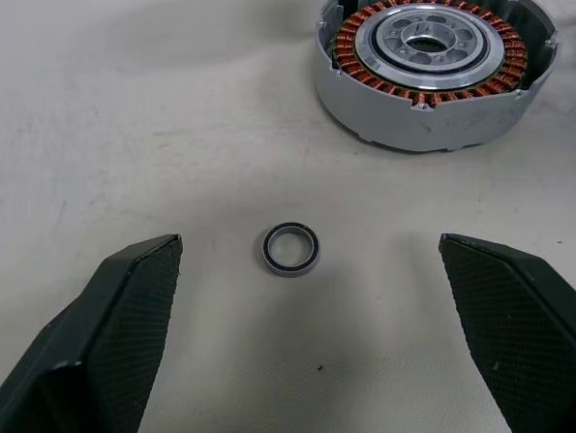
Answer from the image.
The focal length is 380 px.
<question>Next: pixel (540, 208) or pixel (169, 84), which is closer to the camera? Answer in JSON.</question>
<answer>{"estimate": "pixel (540, 208)"}</answer>
<question>Next: pixel (266, 293) or pixel (354, 18), which is closer to the camera? Answer in JSON.</question>
<answer>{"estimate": "pixel (266, 293)"}</answer>
<question>Next: pixel (416, 4) or pixel (192, 51), which is closer to the camera? Answer in JSON.</question>
<answer>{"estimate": "pixel (416, 4)"}</answer>
<question>I want to know how far pixel (142, 49) is from the camera. Report lengths in metres. Answer in JSON.</question>
<answer>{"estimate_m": 0.204}</answer>
<question>Tell me how far it is between pixel (142, 49) and pixel (540, 208). Report lengths in metres. Answer in JSON.</question>
<answer>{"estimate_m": 0.202}</answer>
<question>If I drew a straight line from pixel (354, 18) to pixel (169, 84), how long would it be (metres)? Answer in JSON.</question>
<answer>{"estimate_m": 0.093}</answer>
<question>Pixel (192, 51) and pixel (266, 293): distance (metres)? Answer in JSON.</question>
<answer>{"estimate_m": 0.143}</answer>
